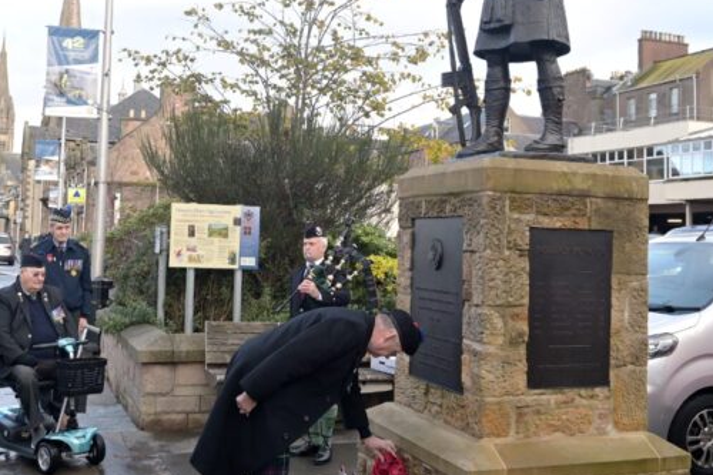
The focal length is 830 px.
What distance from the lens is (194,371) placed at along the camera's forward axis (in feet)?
26.1

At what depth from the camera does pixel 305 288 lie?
6.27 meters

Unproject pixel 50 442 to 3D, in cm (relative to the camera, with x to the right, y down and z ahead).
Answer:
(-231, 155, 623)

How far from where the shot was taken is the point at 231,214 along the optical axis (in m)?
8.75

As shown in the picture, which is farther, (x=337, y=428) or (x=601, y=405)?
(x=337, y=428)

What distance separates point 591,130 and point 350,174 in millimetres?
56785

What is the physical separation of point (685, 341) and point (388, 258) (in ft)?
12.1

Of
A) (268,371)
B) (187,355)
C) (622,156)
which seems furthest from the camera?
(622,156)

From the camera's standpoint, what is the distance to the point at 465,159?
4994mm

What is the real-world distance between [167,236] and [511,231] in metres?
5.33

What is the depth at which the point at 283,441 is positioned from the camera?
421 cm

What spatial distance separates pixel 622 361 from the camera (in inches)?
192

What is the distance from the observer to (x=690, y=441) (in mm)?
6985

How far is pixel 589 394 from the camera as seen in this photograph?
15.6ft

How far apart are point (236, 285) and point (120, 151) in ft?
148

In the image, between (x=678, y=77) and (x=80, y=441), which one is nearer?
(x=80, y=441)

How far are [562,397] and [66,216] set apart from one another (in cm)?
548

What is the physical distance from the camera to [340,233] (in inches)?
414

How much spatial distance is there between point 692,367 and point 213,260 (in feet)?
14.9

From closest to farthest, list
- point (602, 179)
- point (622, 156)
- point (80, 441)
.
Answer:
point (602, 179) < point (80, 441) < point (622, 156)

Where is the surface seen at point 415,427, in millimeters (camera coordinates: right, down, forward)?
(333, 1089, 4943)

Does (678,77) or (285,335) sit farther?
(678,77)

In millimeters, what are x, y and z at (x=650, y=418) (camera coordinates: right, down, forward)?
(2238, 1374, 6717)
